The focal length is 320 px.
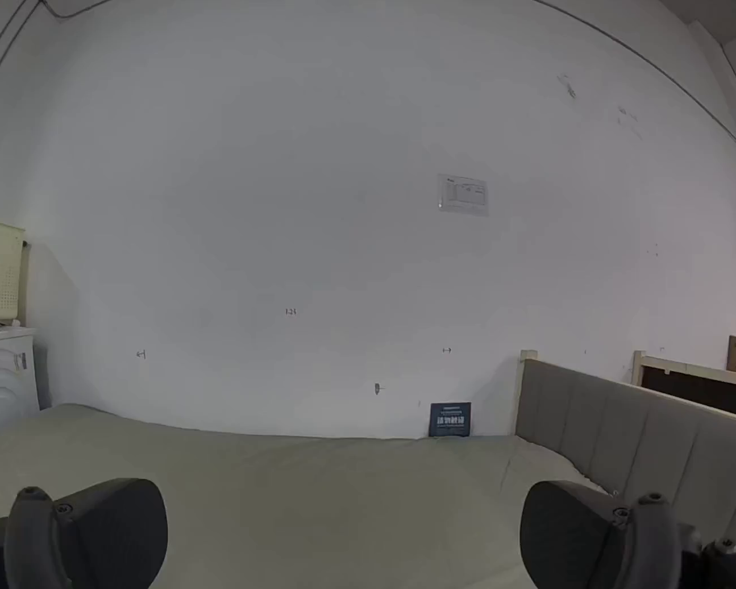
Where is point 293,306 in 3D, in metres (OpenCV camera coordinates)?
(-0.277, 0.041, 1.180)

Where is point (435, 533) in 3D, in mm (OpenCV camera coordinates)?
(151, 500, 550)

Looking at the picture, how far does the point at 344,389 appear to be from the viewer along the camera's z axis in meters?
1.181

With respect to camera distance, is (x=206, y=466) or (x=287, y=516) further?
(x=206, y=466)

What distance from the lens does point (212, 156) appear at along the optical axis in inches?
46.33

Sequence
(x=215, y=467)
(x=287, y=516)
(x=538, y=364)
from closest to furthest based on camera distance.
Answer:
(x=287, y=516) → (x=215, y=467) → (x=538, y=364)

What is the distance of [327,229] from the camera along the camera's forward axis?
1212 millimetres

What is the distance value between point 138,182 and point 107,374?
85.3cm

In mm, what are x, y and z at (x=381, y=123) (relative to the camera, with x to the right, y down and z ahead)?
(62, -730, 1261)

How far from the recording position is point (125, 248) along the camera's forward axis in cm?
111.3

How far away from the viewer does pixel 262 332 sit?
1160 millimetres

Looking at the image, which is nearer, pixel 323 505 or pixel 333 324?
pixel 323 505

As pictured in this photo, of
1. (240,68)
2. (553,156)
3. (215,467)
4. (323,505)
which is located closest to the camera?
(323,505)

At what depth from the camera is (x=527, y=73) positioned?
4.507ft

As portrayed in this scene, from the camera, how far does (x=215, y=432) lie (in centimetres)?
101.4

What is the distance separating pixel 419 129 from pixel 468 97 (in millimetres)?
342

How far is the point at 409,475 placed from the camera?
824 mm

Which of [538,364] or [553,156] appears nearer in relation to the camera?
[538,364]

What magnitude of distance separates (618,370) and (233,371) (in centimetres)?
186.0

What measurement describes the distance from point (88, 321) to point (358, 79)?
1613mm

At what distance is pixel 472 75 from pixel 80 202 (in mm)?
1979

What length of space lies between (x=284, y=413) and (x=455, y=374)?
2.265 ft

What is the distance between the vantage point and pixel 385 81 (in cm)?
127.6
